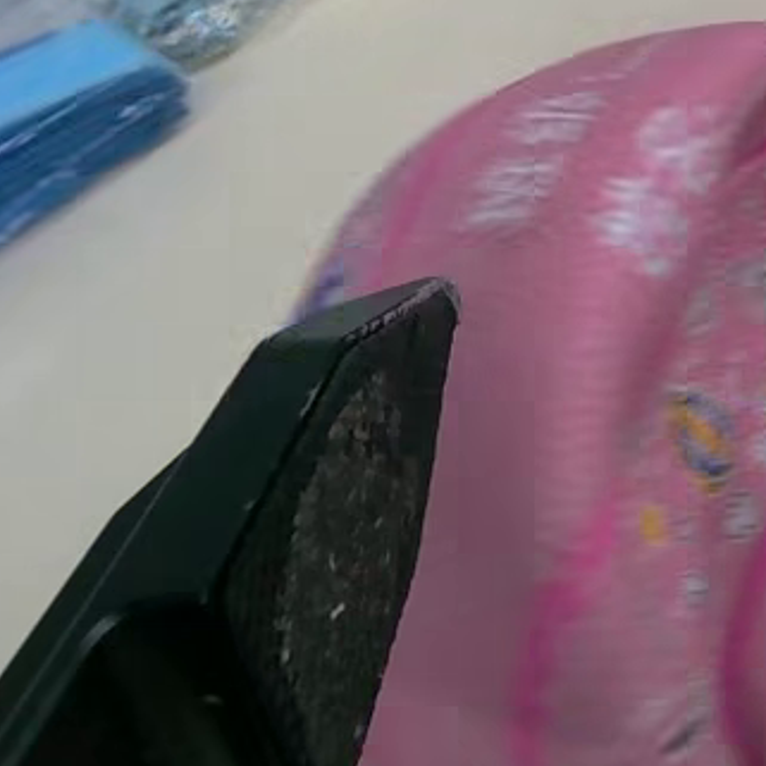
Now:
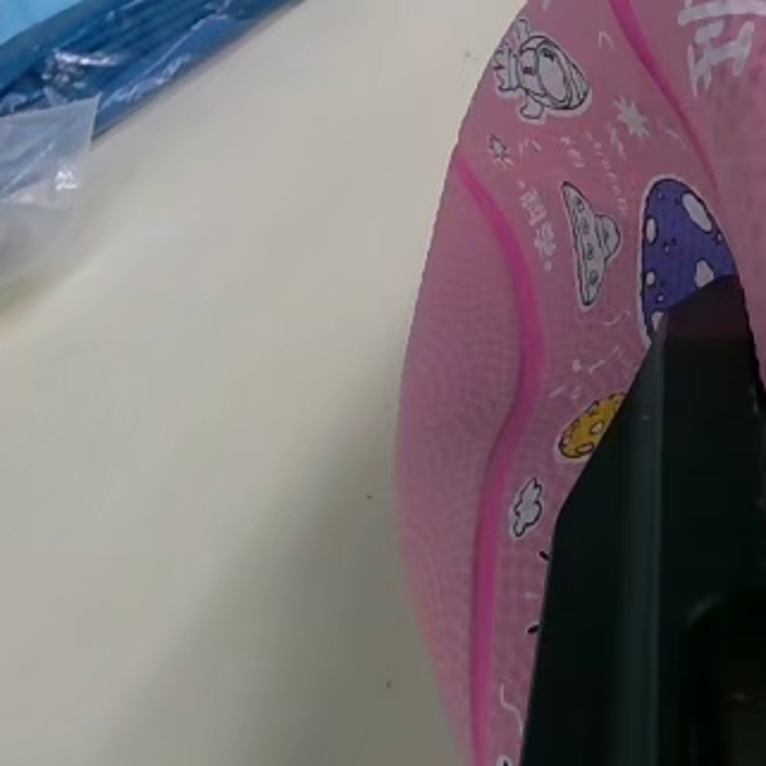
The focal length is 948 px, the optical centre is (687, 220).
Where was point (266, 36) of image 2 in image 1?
[114, 190]
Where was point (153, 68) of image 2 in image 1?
out of view
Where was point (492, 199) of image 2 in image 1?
hidden
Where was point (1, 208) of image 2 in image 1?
out of view
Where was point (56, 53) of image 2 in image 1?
out of view
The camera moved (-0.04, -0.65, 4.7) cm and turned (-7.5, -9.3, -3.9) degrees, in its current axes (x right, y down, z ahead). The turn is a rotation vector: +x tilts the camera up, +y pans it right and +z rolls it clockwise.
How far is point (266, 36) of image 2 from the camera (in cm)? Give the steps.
Same point in image 1: (114, 190)
Lens distortion: small
With the camera's turn undone = (114, 190) rotated by (7.5, 9.3, 3.9) degrees = (307, 40)
Parallax in x = 307 - 266 = 41 px
Pixels from centre = 307 - 687 = -380 px
Depth = (focal length * move right - pixels from centre * move ahead) / parallax = (948 * (-0.04) - (-380) * 4.7) / 41 = (-37.92 - (-1786)) / 41 = 1748.08 / 41 = 42.6 cm
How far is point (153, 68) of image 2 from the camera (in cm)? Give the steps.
Same point in image 1: out of view, so can't triangulate
Estimated depth ~ 42.9 cm
